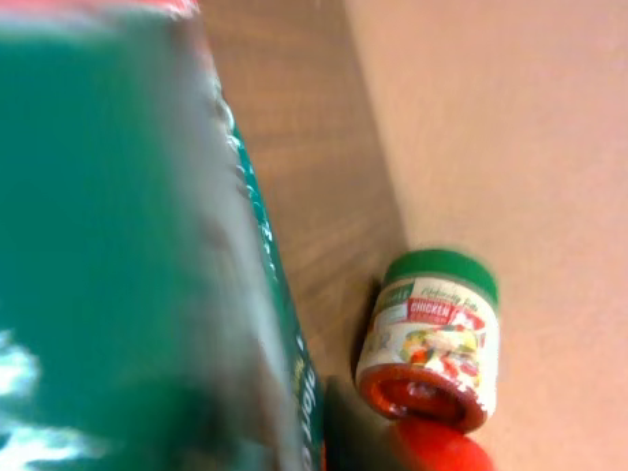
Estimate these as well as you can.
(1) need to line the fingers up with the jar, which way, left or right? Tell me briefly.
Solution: My answer: right.
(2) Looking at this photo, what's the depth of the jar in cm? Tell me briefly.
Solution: 20.7 centimetres.
